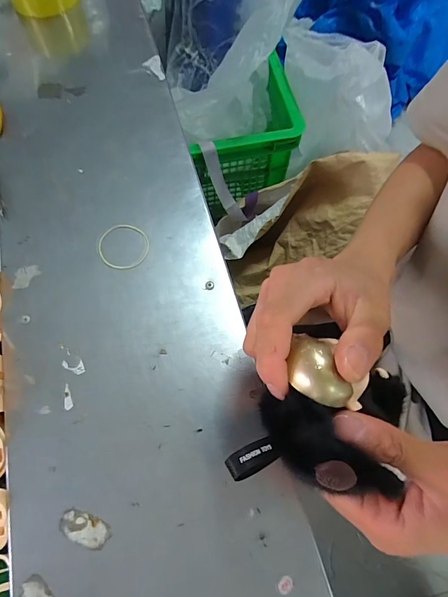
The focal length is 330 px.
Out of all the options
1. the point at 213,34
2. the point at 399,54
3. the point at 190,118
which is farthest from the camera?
the point at 399,54

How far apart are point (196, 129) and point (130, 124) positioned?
218 mm

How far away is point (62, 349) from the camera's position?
31.6 cm

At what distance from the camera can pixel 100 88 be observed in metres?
0.461

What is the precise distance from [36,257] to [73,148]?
0.152m

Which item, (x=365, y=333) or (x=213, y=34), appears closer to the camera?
(x=365, y=333)

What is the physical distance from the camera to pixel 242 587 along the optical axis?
24.2 centimetres

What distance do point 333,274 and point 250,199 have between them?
59.5 centimetres

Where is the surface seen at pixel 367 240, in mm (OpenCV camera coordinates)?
(124, -49, 302)

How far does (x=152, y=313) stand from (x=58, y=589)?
0.238 metres

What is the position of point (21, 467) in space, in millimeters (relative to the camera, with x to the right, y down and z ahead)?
(-176, 147, 270)

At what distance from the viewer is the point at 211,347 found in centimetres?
32.3

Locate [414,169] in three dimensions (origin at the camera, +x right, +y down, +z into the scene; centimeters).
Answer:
(19.4, -13.0, 36.3)

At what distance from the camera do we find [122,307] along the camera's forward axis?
0.338 metres

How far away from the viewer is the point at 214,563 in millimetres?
247

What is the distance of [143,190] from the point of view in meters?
0.401

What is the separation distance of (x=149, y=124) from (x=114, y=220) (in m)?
0.154

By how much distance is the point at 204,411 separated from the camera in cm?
29.6

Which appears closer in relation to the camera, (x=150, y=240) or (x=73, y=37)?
(x=150, y=240)

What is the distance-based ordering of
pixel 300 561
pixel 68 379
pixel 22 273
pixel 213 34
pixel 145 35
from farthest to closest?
pixel 213 34
pixel 145 35
pixel 22 273
pixel 68 379
pixel 300 561

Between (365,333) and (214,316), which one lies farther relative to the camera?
(214,316)

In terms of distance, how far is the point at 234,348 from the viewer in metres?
0.321

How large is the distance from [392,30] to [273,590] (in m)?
1.369
